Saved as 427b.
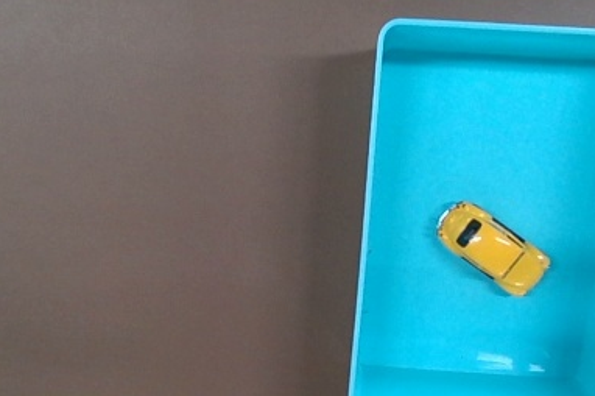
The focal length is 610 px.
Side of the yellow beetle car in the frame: right.
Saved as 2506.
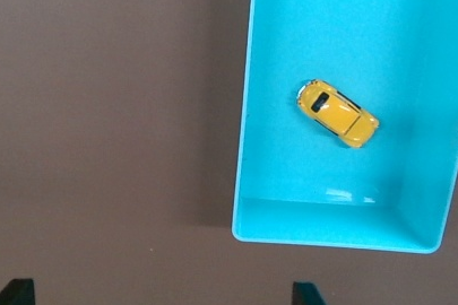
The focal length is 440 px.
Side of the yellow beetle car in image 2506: right.
